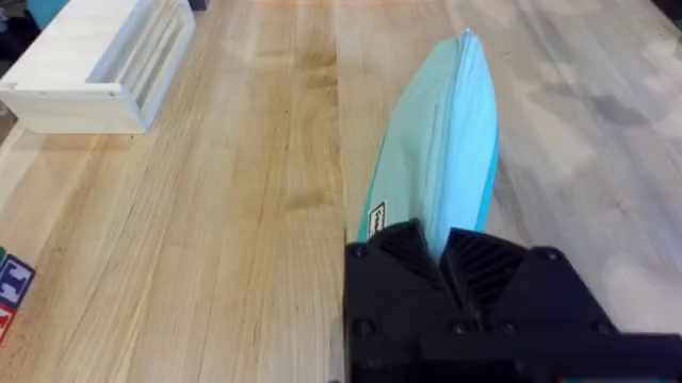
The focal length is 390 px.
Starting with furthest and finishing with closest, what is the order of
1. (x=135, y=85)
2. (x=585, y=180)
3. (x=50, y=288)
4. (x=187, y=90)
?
(x=187, y=90), (x=135, y=85), (x=585, y=180), (x=50, y=288)

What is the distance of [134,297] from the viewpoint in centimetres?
26.8

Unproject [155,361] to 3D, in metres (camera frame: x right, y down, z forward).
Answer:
(-0.114, 0.104, 0.243)

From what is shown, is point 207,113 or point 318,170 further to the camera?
point 207,113

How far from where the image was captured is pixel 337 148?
343 millimetres

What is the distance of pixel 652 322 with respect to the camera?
9.62 inches

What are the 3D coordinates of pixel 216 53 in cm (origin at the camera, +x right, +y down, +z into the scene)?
(-13.6, -15.9, 43.6)

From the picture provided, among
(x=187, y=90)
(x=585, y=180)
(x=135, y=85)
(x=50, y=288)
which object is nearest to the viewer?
(x=50, y=288)

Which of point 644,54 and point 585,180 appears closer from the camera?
point 585,180

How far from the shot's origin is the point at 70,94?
32.7 centimetres

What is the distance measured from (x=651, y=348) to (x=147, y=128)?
38.7 cm

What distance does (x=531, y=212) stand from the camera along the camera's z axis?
29.6 cm

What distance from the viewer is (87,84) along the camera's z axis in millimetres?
327

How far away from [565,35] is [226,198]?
1.323ft

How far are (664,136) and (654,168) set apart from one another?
4.3cm

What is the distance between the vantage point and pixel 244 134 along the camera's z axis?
1.173 feet

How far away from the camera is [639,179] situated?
311mm

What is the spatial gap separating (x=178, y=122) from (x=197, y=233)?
0.432 feet

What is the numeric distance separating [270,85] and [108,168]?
0.17 metres

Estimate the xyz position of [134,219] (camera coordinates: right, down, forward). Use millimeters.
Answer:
(-160, 19, 307)

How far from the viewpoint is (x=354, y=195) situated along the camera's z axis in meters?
0.31

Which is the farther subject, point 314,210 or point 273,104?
point 273,104

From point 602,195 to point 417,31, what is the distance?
263 millimetres
